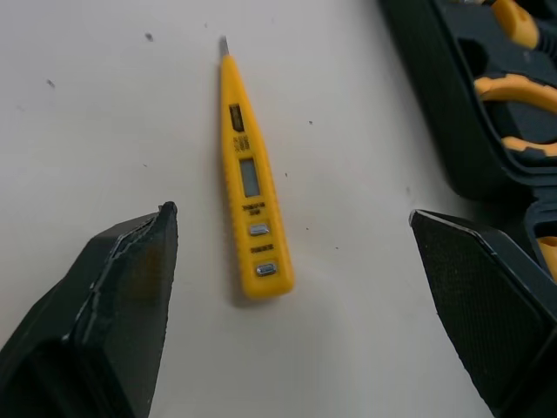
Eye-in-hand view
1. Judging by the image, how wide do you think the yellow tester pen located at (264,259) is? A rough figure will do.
Around 2 cm, I'd say.
